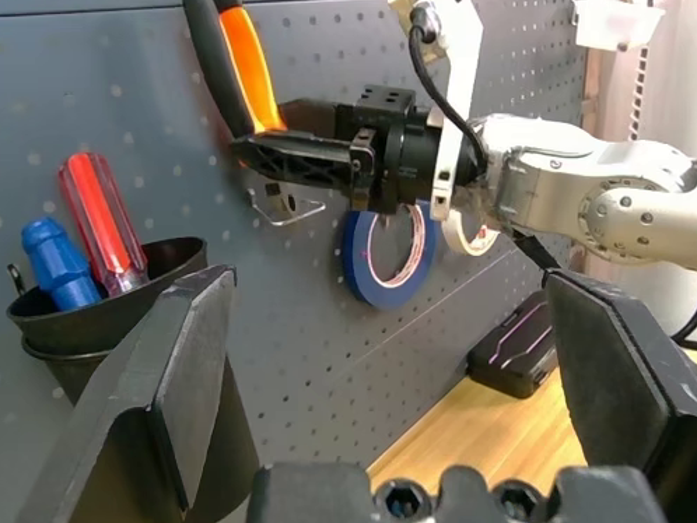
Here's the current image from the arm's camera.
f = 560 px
- farther one between the spot at pixel (42, 400) and the spot at pixel (363, 420): spot at pixel (363, 420)
- real distance the spot at pixel (198, 171) to the spot at pixel (42, 400) (inches): 6.0
- camera-to-spot at pixel (198, 171) distance (inches): 13.1
- farther object (the spot at pixel (178, 438) | the spot at pixel (322, 459)): spot at pixel (322, 459)
